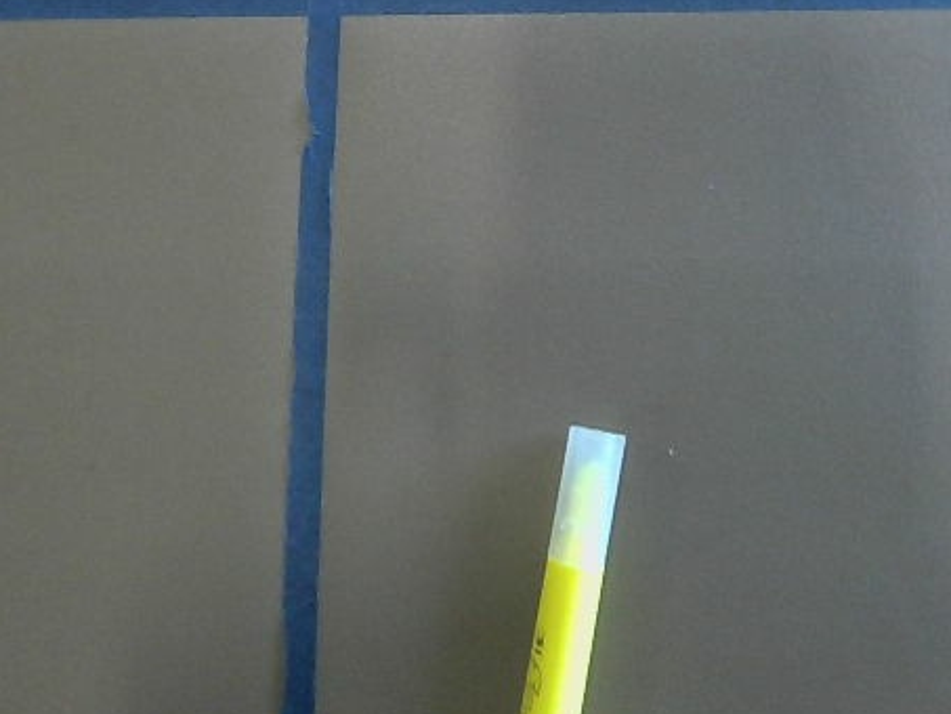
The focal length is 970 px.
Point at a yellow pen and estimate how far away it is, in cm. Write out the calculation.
Location: (595, 458)
Opposite edges: (544, 583), (598, 593)
Apparent span = sqrt((598 - 544)^2 + (593 - 583)^2) = 55 px
Actual span ≈ 1.4 cm
Distance = focal length * actual span / apparent span = 970 * 1.4 / 55 = 24.7 cm
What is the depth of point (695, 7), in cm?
29.2
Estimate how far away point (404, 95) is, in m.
0.290
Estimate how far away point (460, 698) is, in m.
0.265
